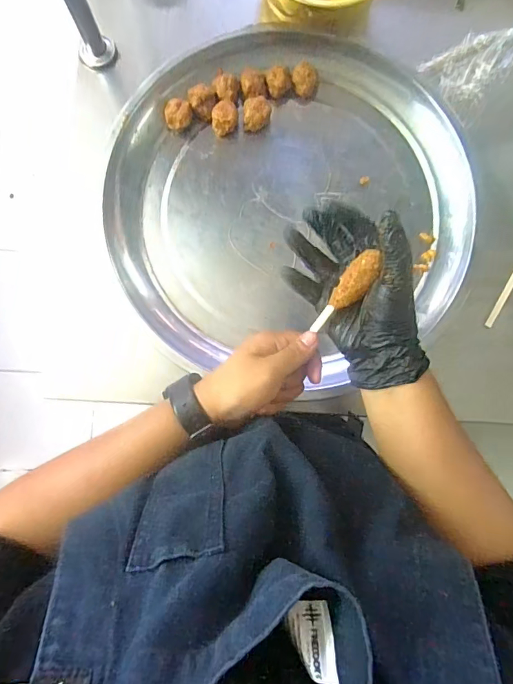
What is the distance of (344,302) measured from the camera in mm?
364

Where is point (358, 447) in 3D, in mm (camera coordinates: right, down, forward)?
(91, 94, 375)

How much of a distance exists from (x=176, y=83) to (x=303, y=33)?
180 millimetres

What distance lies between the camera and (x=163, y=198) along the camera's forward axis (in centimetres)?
56.4

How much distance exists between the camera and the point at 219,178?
57.4 cm

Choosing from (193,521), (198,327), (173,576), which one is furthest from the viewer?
(198,327)

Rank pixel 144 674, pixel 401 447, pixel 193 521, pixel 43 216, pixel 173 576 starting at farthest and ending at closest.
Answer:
pixel 43 216
pixel 401 447
pixel 193 521
pixel 173 576
pixel 144 674

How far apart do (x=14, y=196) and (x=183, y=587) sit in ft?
5.404

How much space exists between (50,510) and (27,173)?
59.82 inches

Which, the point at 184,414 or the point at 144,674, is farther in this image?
the point at 184,414

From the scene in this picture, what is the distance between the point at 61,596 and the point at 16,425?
5.138 ft

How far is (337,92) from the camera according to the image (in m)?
0.584

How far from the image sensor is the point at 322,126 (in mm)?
584

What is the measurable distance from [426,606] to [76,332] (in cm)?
162.6

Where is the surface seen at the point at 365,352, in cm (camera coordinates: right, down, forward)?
(9.4, 0.9, 36.6)

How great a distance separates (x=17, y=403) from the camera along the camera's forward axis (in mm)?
1540

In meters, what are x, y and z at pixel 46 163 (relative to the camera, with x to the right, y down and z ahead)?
(-0.757, -0.643, 1.519)

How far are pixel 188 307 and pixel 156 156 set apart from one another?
0.209 m

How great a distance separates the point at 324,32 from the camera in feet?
1.824

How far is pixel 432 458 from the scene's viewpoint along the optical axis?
1.151ft

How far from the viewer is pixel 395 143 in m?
0.578

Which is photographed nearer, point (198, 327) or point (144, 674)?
point (144, 674)
